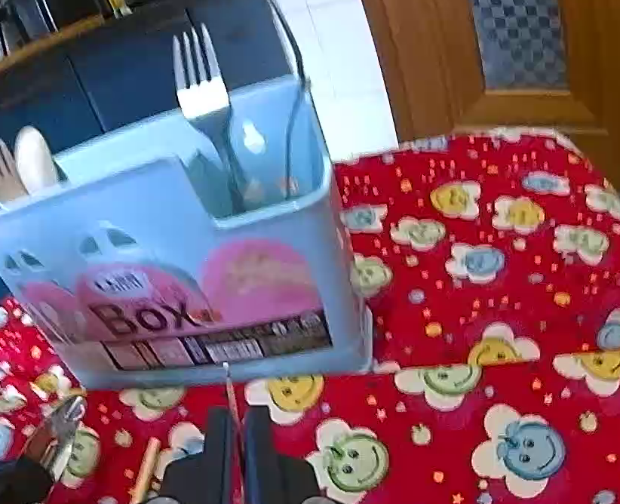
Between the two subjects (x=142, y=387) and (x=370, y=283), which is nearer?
(x=142, y=387)

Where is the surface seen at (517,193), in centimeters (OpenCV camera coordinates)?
(15.6, -4.6, 32.1)

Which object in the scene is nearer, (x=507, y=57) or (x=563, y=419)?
(x=563, y=419)

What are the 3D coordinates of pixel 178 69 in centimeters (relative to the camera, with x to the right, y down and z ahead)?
(-6.1, -9.0, 20.8)

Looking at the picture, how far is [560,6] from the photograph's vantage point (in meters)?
0.974

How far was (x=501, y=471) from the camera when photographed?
0.516 ft

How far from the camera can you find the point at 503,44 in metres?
1.112

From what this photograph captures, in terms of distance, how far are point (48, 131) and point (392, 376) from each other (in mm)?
724

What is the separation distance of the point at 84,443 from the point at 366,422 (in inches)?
5.95

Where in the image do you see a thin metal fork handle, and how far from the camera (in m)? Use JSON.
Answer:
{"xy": [229, 382], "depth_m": 0.230}

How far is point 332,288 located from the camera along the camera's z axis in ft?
0.669

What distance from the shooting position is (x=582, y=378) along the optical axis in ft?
0.571

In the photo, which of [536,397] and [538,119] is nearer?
[536,397]

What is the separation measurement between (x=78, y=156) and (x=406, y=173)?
0.834 ft

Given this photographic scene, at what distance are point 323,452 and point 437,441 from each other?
0.050 meters

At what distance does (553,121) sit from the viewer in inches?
46.13

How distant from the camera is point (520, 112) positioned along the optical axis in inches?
47.19

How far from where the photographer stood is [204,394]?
0.747ft
